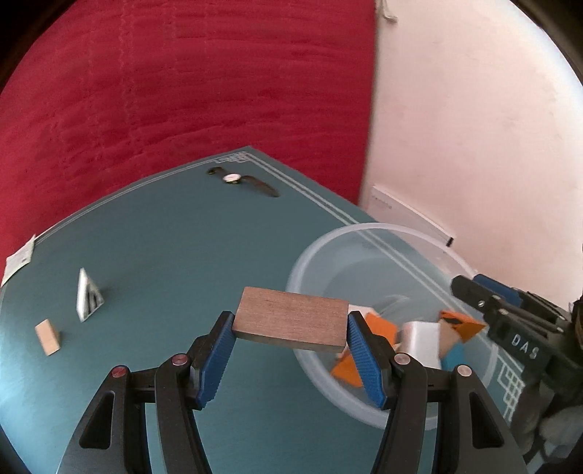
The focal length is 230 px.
To get to the wristwatch near <239, 179>, does the teal cloth near <175, 256> need to travel up or down in the frame? Format: JSON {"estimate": "up"}
If the flat brown wooden block near <290, 318> stays put, which way does the teal cloth near <175, 256> go to reach it, right or left? Format: JSON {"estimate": "right"}
If the wristwatch near <239, 179> is the reference, is the flat brown wooden block near <290, 318> farther from the camera or closer? Format: JSON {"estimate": "closer"}
Would the gripper, opening to 0.041m, be wide enough for the flat brown wooden block near <290, 318>? Format: JSON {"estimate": true}
depth check: moving the teal cloth near <175, 256> to the flat brown wooden block near <290, 318>, does it go closer to the camera or farther from it? Format: JSON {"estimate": "closer"}
Up or down in the image: which way must the wristwatch near <239, 179> move to reach the flat brown wooden block near <290, 318>? Format: JSON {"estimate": "down"}
